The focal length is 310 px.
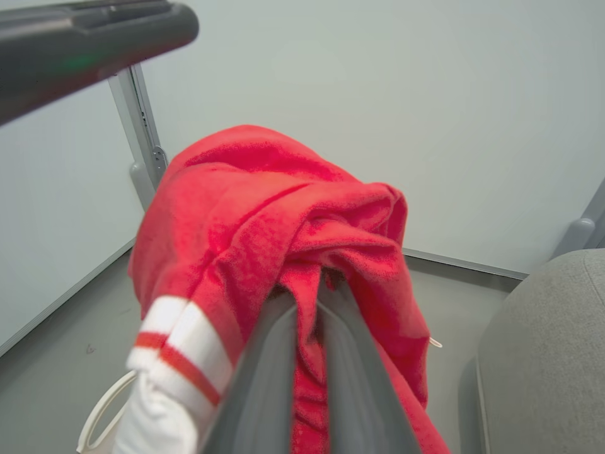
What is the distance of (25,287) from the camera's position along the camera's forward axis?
52.1 centimetres

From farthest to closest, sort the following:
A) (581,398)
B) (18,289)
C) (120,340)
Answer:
1. (120,340)
2. (18,289)
3. (581,398)

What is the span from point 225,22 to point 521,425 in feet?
2.43

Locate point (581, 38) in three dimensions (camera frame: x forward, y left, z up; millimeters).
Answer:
(432, -405, 274)

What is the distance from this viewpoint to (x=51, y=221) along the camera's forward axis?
1.786 feet

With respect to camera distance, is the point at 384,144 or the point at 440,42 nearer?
the point at 440,42

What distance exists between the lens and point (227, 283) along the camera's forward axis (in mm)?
87

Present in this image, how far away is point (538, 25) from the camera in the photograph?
0.44 metres

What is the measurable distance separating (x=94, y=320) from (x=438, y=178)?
776 mm

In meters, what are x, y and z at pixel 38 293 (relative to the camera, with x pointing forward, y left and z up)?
(0.546, 0.484, -0.122)

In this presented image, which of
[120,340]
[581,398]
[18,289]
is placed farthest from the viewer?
[120,340]

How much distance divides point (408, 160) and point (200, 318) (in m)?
0.60

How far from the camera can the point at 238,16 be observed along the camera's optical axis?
558 mm

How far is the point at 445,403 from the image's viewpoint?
1.713 ft

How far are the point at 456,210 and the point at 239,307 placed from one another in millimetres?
645

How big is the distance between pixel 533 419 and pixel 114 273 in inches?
33.13

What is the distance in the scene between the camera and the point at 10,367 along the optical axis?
55.8cm

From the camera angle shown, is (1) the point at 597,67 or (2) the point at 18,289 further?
(2) the point at 18,289

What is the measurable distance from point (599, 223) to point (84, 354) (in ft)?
3.31

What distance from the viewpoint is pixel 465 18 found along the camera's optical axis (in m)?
0.46

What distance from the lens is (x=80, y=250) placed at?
2.004 feet

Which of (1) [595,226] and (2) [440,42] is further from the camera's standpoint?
(1) [595,226]

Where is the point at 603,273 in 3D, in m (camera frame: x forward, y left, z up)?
(0.316, -0.314, -0.048)
